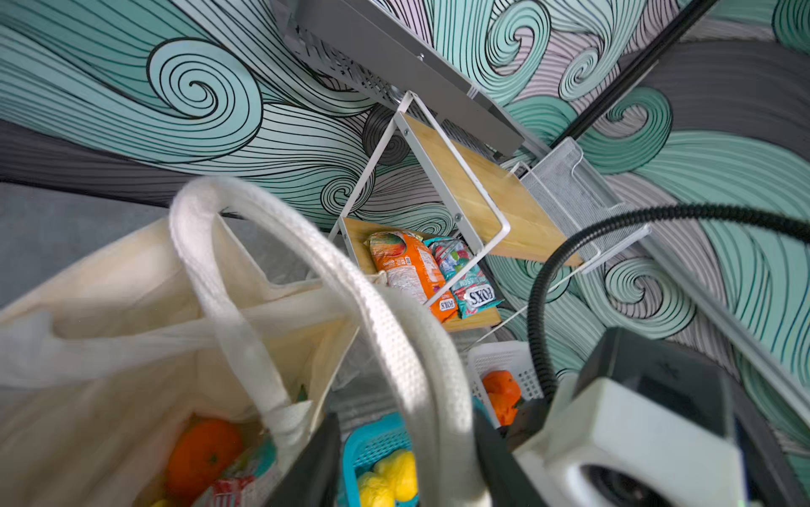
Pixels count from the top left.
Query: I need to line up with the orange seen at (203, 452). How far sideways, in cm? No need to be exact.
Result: 19 cm left.
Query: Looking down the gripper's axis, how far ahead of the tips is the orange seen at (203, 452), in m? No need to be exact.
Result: Around 0.11 m.
